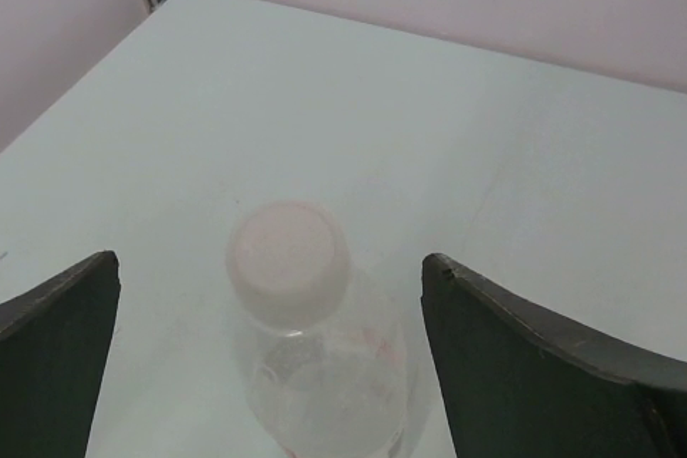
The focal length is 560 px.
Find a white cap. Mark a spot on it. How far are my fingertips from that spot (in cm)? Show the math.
Where the fingertips would meet: pixel (267, 266), depth ≈ 14.9 cm
White cap: pixel (289, 263), depth ≈ 14.4 cm
Forward = object depth − fingertip depth = 14.4 − 14.9 = -0.5 cm
Right of the fingertips ≈ 0.6 cm
Down from the fingertips ≈ -0.1 cm
Straight-line distance = √(forward² + right² + down²) = √((-0.5)² + 0.6² + (-0.1)²) = 0.8 cm
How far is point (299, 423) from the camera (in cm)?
21.0
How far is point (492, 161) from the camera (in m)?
0.422
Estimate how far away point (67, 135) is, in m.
0.552
